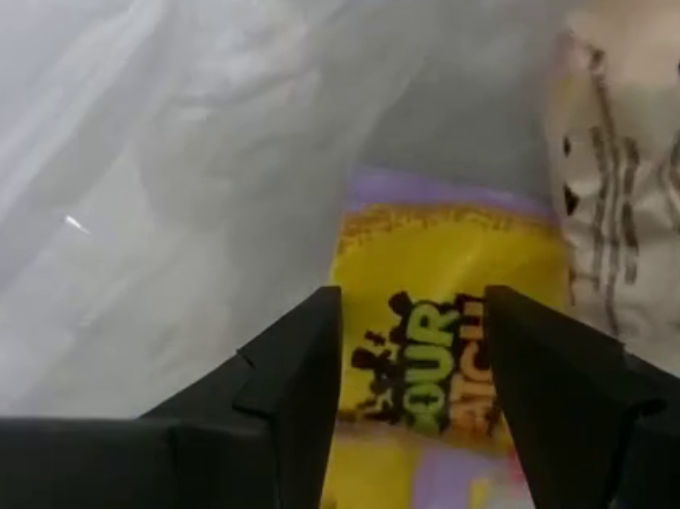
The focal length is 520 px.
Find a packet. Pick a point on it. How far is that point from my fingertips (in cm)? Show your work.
Where the fingertips would meet: pixel (413, 318), depth ~ 11.0 cm
Packet: pixel (442, 240), depth ~ 9.9 cm
Forward = object depth - fingertip depth = 9.9 - 11.0 = -1.1 cm
Right of the fingertips ~ 0.4 cm
Down from the fingertips ~ -1.6 cm
Total distance = sqrt(forward**2 + right**2 + down**2) = sqrt((-1.1)**2 + 0.4**2 + (-1.6)**2) = 2.0 cm
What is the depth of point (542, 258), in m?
0.10
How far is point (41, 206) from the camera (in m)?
0.11
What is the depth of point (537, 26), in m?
0.09
